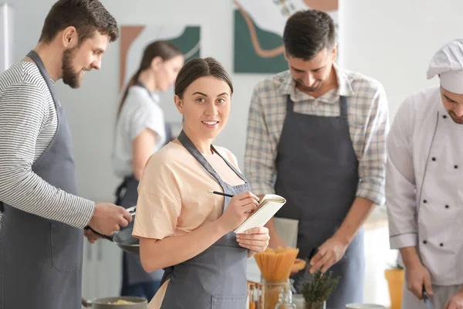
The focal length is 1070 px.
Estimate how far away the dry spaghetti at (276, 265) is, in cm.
323.9
